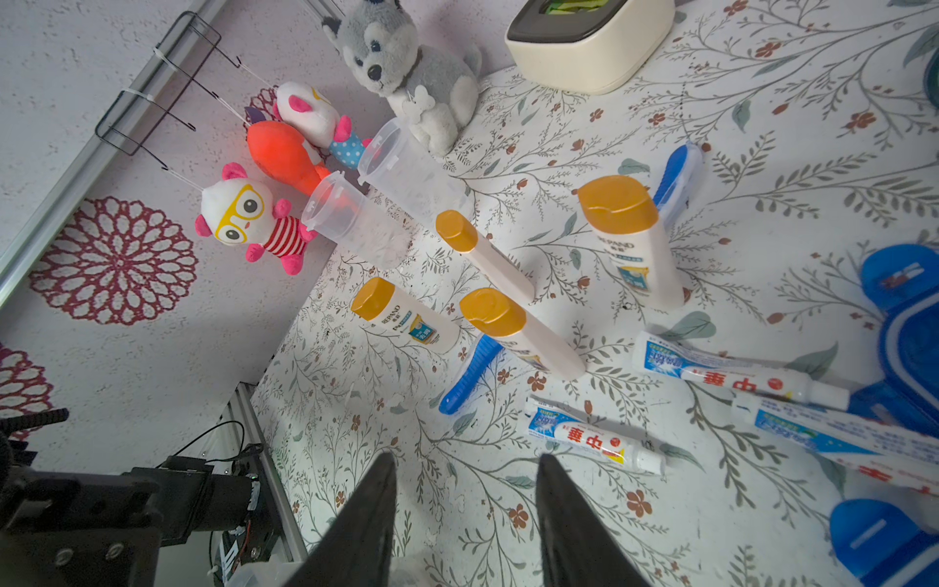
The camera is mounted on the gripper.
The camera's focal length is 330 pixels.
Operator: Along the gripper's forward direction, how far do the fingertips have left to the small white toothpaste tube at 839,433?
Robot: approx. 5.2 cm
Operator: To point the jaws dead-on at the white bottle at 458,233, how much should they move horizontally and vertically in the gripper frame?
Robot: left by 0.8 cm, up by 1.0 cm
Operator: Depth estimate for the white bottle at 458,233, please.
Robot: approx. 25.0 cm
Operator: hmm, the small white toothpaste tube at 839,433... left of my hand or right?
Robot: right
